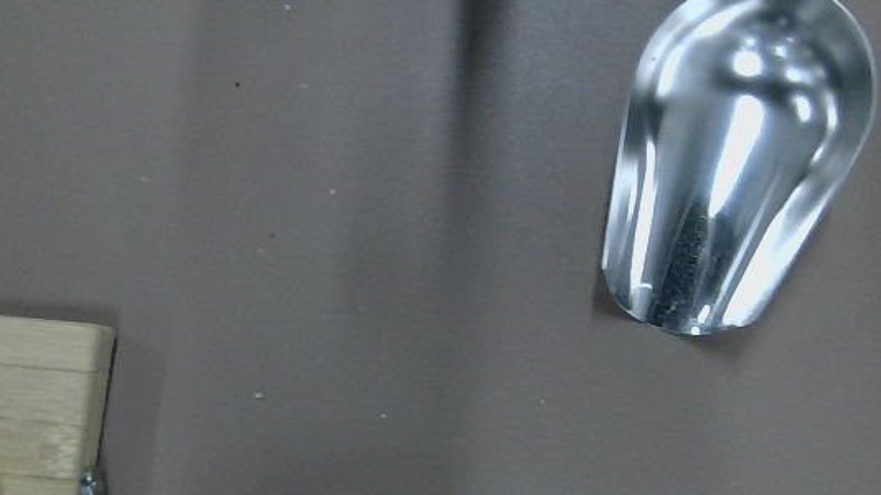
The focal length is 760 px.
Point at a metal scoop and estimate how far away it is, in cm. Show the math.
Pixel: (751, 101)
Edges: (638, 63), (849, 169)
Apparent size = sqrt((849 - 638)^2 + (169 - 63)^2) = 236 px
Actual size ≈ 9.8 cm
Distance from the camera = focal length * actual size / apparent size = 760 * 9.8 / 236 = 31.6 cm
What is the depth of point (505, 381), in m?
0.338
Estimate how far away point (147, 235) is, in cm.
34.5
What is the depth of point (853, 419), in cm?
33.5
